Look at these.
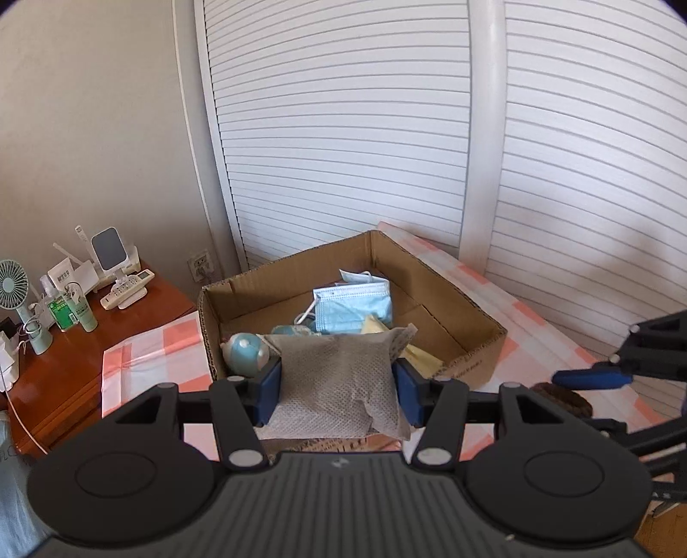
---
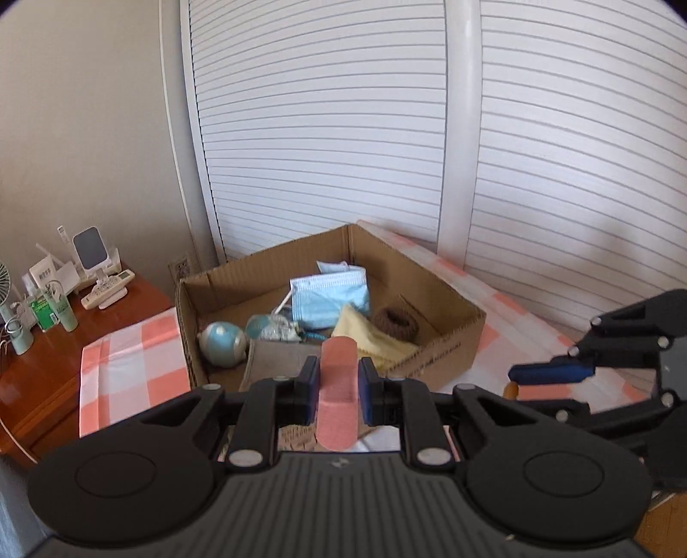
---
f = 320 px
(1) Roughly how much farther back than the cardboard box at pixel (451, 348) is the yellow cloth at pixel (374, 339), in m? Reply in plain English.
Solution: The yellow cloth at pixel (374, 339) is farther by 0.057 m.
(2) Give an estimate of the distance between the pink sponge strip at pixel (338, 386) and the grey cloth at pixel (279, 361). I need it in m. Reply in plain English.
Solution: They're about 0.175 m apart.
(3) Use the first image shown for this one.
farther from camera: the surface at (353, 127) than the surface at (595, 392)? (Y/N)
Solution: Y.
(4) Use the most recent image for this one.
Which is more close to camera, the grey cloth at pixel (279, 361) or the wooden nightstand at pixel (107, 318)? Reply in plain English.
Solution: The grey cloth, it seems.
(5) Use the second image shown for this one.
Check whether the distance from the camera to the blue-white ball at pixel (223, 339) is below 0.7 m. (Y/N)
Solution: Y.
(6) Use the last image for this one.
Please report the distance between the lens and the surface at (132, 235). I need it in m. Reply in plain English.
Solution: The camera is 0.793 m from the surface at (132, 235).
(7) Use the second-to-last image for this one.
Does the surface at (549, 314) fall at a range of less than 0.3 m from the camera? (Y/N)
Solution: N.
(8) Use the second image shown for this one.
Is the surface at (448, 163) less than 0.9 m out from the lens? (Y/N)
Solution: Y.
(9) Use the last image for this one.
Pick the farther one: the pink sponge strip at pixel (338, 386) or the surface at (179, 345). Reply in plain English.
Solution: Looks like the surface at (179, 345).
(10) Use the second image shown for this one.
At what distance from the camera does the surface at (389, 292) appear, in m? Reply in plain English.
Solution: The depth is 0.408 m.
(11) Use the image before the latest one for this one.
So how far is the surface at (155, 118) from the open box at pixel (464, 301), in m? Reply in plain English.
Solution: 0.889 m
